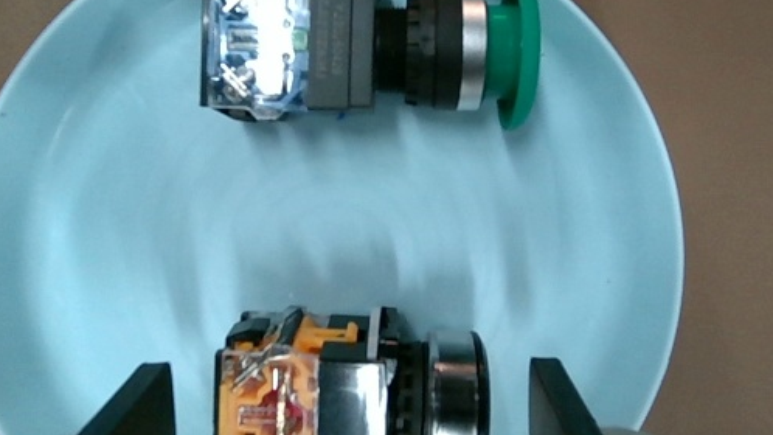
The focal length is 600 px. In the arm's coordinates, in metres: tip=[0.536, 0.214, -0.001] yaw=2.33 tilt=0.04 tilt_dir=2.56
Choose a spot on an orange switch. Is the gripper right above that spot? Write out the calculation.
Orange switch: at (297, 406)
Going straight down, the gripper lands at: (355, 372)
Error right in the picture ~ -0.013 m
Error up in the picture ~ 0.000 m
Picture right, in the arm's axes = (cos(yaw), sin(yaw)) = (cos(2.33), sin(2.33)) = (-0.688, 0.725)
Picture up, in the arm's axes = (-sin(yaw), cos(yaw)) = (-0.725, -0.688)
Move = error right * picture right + error up * picture up = -0.013 * (-0.688, 0.725) + 0.000 * (-0.725, -0.688) = (0.009, -0.009) m
New position = tip + move = (0.536, 0.214) + (0.009, -0.009) = (0.545, 0.205) m
Length of the move = sqrt(0.009**2 + (-0.009)**2) = 0.013 m
Lined up (within 0.02 m)? 0.013 < 0.02, so yes
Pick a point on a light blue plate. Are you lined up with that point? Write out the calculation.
Light blue plate: at (78, 230)
Going straight down, the gripper lands at: (355, 372)
Error right in the picture ~ -0.075 m
Error up in the picture ~ 0.041 m
Picture right, in the arm's axes = (cos(yaw), sin(yaw)) = (cos(2.33), sin(2.33)) = (-0.688, 0.725)
Picture up, in the arm's axes = (-sin(yaw), cos(yaw)) = (-0.725, -0.688)
Move = error right * picture right + error up * picture up = -0.075 * (-0.688, 0.725) + 0.041 * (-0.725, -0.688) = (0.022, -0.083) m
New position = tip + move = (0.536, 0.214) + (0.022, -0.083) = (0.558, 0.131) m
Length of the move = sqrt(0.022**2 + (-0.083)**2) = 0.086 m
Lined up (within 0.02 m)? 0.086 >= 0.02, so no
